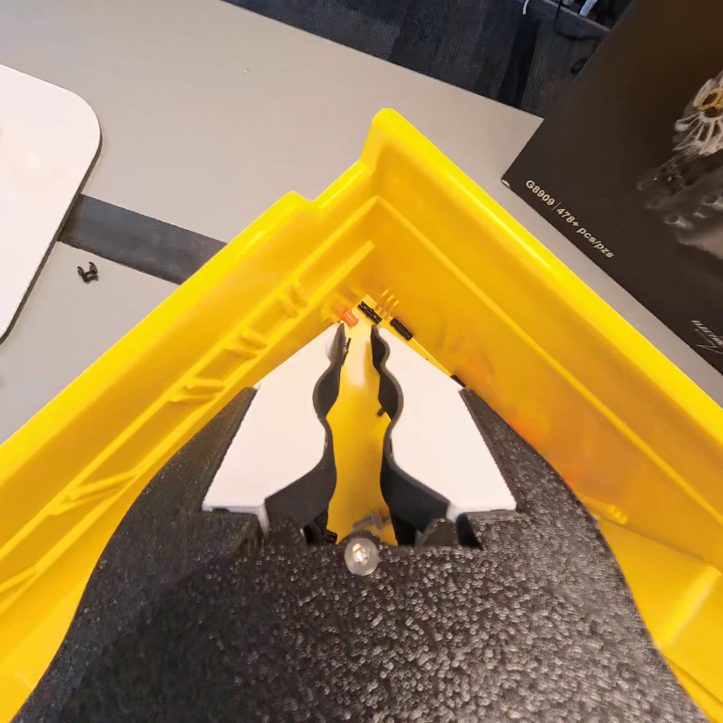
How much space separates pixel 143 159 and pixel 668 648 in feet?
1.143

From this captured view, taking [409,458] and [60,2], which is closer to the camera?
[409,458]

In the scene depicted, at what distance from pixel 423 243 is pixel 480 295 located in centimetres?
2.7

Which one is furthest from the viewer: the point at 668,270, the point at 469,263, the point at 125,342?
the point at 668,270

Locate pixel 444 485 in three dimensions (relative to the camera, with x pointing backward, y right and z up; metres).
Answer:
(-0.067, 0.018, -0.028)

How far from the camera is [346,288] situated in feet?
0.471

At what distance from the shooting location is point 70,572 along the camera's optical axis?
0.443 feet

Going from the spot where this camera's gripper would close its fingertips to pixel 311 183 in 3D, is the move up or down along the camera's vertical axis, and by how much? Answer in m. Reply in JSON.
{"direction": "up", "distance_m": 0.094}

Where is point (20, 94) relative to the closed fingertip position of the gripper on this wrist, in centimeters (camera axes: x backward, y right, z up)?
(-2.3, -19.8, 14.0)

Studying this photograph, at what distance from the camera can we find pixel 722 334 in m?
0.164

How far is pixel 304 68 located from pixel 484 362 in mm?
213

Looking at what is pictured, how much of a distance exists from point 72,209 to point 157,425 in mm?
165

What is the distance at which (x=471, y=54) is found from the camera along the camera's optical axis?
963 millimetres

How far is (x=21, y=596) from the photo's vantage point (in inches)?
4.52

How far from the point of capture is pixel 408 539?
16.1 cm

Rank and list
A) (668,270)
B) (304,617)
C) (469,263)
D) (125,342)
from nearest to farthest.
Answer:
(304,617)
(125,342)
(469,263)
(668,270)

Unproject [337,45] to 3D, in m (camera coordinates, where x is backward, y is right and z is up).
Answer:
(-0.193, -0.015, 0.201)

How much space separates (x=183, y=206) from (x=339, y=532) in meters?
0.208

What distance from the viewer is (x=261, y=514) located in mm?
62

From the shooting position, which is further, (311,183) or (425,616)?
(311,183)

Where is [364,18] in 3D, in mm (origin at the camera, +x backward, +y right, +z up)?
(-950, 10, 1075)

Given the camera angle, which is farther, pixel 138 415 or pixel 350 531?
pixel 350 531

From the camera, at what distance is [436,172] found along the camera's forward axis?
0.081 meters

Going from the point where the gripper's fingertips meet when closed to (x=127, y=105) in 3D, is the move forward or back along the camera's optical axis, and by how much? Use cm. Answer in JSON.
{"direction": "forward", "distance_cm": 3.0}

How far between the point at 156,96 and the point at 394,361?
22.4 cm

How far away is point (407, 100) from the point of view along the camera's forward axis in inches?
7.58

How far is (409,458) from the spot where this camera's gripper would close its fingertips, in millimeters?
89
